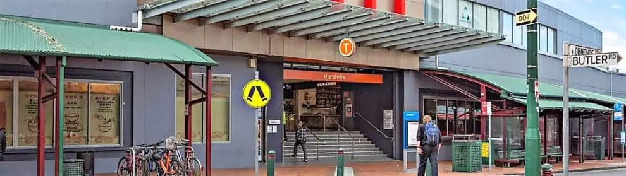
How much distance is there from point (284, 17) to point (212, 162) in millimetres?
4542

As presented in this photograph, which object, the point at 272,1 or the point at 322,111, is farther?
the point at 322,111

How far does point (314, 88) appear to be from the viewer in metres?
29.8

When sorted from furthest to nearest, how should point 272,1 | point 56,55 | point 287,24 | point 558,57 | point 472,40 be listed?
point 558,57
point 472,40
point 287,24
point 272,1
point 56,55

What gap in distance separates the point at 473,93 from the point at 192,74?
1216cm

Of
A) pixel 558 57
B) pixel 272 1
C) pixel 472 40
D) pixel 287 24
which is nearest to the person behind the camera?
pixel 272 1

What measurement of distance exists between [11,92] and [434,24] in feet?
35.4

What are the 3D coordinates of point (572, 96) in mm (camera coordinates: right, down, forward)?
(9559, 303, 27188)

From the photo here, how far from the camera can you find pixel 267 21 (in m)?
18.9

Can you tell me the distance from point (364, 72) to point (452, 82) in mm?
3220

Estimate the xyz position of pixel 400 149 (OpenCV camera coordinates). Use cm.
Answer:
(312, 221, 2630)

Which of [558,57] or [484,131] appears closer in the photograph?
[484,131]

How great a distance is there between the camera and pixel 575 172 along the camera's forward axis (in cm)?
2317

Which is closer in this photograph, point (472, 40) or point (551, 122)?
point (472, 40)

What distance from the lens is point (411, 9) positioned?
24062 millimetres

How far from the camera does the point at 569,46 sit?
12758 millimetres

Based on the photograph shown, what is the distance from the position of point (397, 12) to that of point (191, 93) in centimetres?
692

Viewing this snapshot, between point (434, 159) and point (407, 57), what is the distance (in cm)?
994

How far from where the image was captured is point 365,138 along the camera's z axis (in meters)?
27.6

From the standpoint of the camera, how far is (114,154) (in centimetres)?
1792

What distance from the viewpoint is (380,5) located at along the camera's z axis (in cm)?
2247

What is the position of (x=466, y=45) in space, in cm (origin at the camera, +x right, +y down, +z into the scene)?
(495, -137, 2381)

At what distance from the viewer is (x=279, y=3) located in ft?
53.3
